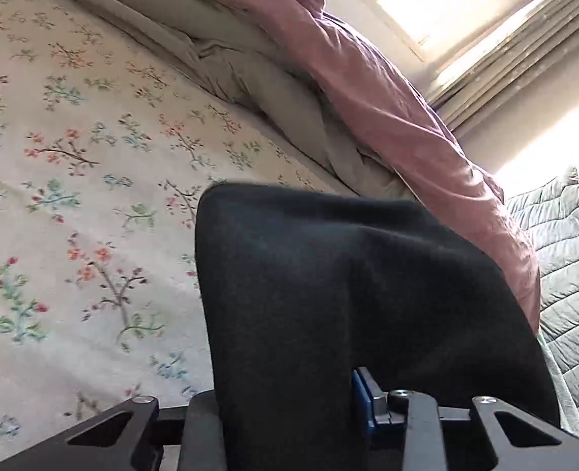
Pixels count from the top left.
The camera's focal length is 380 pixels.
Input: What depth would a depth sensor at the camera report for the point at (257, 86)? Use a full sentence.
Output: From the lens, the point at (257, 86) is about 51.4 cm away.
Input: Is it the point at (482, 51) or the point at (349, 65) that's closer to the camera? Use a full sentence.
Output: Between the point at (482, 51) and the point at (349, 65), the one that comes first in depth is the point at (349, 65).
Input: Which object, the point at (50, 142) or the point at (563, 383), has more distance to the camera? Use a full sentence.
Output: Out of the point at (50, 142) and the point at (563, 383), the one further from the camera is the point at (563, 383).
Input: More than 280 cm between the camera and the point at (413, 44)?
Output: Nope
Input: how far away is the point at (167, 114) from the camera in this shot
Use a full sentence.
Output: The camera is separated from the point at (167, 114) by 36.9 cm.
